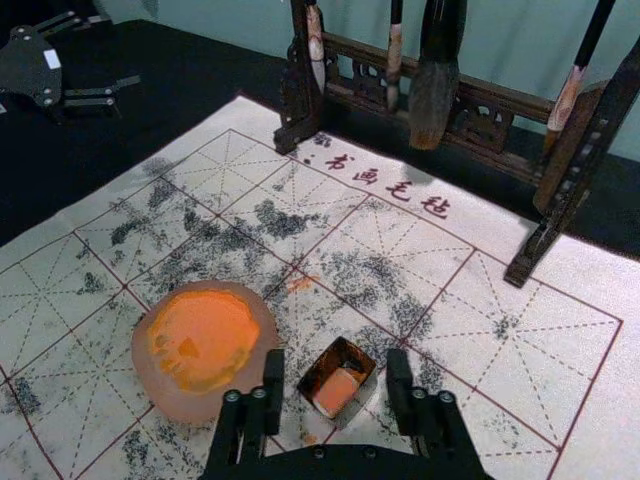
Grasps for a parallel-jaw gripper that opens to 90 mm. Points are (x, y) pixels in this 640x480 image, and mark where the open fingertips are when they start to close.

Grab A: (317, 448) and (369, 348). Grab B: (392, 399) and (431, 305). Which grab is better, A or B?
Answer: A

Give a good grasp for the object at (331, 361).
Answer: [[309, 364], [374, 424]]

